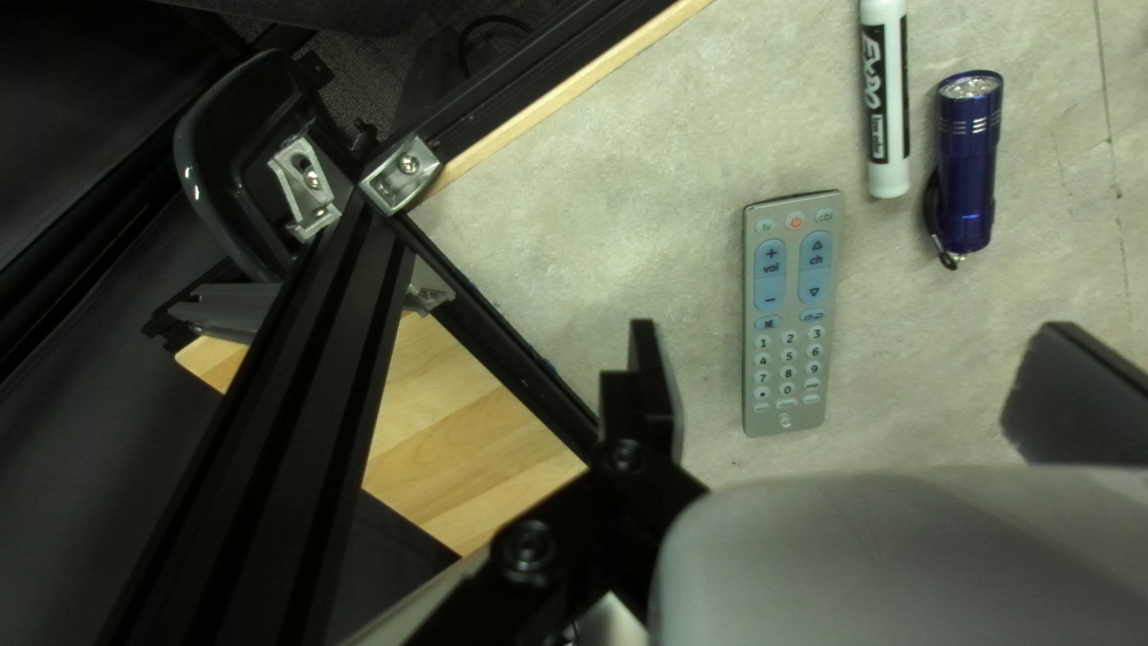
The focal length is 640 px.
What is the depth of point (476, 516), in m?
0.449
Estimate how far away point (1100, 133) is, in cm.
31.7
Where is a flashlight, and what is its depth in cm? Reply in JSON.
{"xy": [966, 162], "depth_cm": 29.4}
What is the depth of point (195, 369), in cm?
34.9
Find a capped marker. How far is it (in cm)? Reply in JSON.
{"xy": [887, 108], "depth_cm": 27.9}
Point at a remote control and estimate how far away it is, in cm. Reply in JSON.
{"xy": [791, 314], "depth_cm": 33.6}
